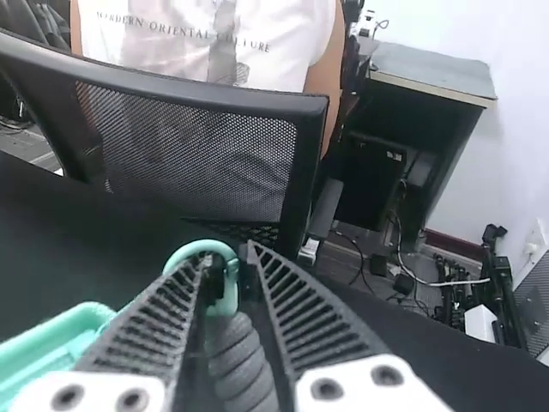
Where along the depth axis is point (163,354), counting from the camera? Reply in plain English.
The depth of point (163,354) is 0.085 meters.
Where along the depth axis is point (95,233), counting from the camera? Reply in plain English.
The depth of point (95,233) is 0.437 meters.
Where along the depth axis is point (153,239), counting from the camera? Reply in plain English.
The depth of point (153,239) is 0.442 meters.
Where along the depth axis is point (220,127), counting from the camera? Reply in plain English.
The depth of point (220,127) is 0.496 meters.
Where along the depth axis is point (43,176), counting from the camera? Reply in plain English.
The depth of point (43,176) is 0.516 meters.
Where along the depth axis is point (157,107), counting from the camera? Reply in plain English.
The depth of point (157,107) is 0.493 meters.
